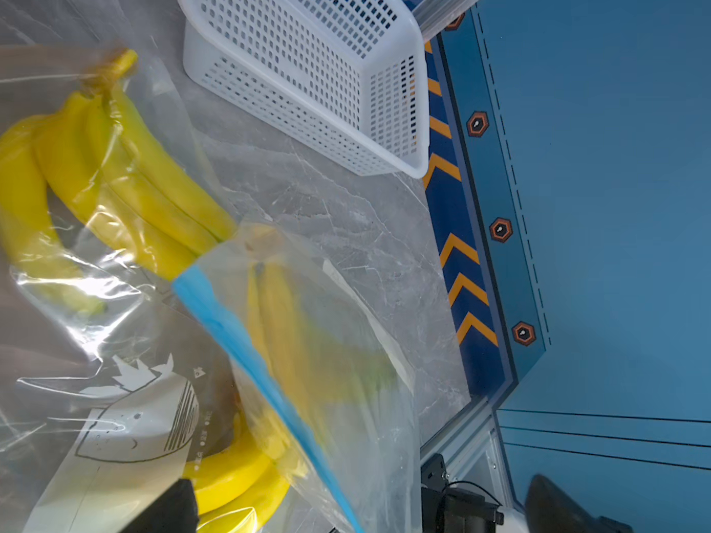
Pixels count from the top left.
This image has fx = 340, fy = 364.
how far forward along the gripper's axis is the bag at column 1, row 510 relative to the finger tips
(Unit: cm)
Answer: Around 9.1 centimeters to go.
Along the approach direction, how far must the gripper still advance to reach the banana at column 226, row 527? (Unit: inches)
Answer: About 3.8 inches.
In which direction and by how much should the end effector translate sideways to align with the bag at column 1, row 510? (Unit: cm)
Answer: Estimate: 25.3 centimeters left.
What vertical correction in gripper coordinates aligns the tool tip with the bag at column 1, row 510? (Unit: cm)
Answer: The gripper should go 14.3 centimeters down.
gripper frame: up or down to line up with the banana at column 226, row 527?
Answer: It's down in the gripper's frame.
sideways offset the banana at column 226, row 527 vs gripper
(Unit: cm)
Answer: For the banana at column 226, row 527: 10.3 centimeters left.
